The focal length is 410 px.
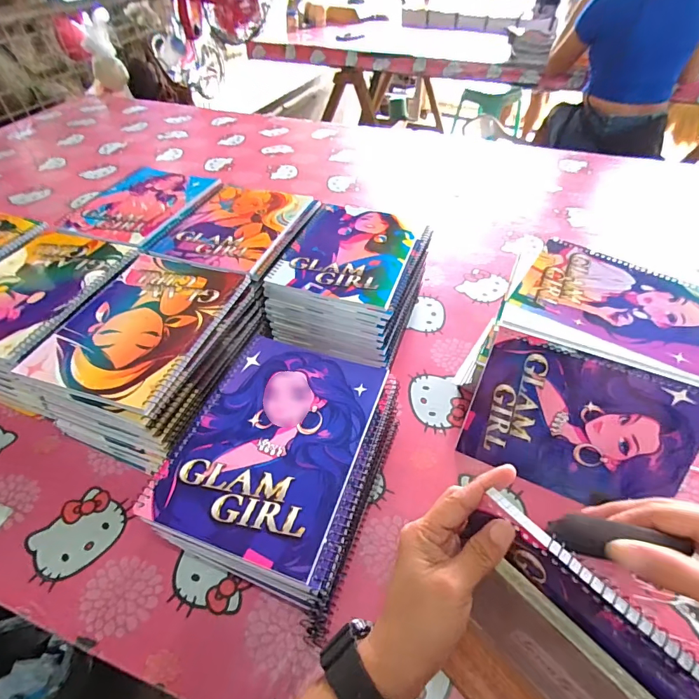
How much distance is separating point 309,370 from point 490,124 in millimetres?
2281

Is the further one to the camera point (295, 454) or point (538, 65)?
point (538, 65)

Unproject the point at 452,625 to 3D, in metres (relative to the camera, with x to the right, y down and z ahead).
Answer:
(0.059, 0.158, 0.234)

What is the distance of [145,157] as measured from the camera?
101.5 cm

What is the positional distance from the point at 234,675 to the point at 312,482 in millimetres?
163

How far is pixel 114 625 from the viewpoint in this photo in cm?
34.5

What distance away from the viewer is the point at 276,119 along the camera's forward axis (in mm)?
1176

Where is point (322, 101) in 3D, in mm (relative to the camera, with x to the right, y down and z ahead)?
(-163, -1498, 2474)

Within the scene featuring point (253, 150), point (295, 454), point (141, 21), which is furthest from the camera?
point (141, 21)

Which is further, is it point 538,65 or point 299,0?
point 299,0

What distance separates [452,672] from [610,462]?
0.239m

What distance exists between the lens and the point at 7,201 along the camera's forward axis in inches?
33.57

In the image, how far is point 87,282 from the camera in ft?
1.543

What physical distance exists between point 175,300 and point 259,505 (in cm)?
25.3

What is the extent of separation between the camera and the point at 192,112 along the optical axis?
1.280 m

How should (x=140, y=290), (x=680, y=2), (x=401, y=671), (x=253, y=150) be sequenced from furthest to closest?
(x=680, y=2) > (x=253, y=150) > (x=140, y=290) > (x=401, y=671)

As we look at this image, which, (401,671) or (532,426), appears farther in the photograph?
(532,426)

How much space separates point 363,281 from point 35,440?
1.357 ft

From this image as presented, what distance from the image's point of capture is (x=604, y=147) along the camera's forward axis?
4.864 ft

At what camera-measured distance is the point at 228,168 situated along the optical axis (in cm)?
96.7

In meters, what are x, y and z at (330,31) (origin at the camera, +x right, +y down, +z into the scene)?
(-0.103, -1.751, 2.251)

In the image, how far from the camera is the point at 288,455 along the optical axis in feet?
1.123

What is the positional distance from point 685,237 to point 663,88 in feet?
3.390
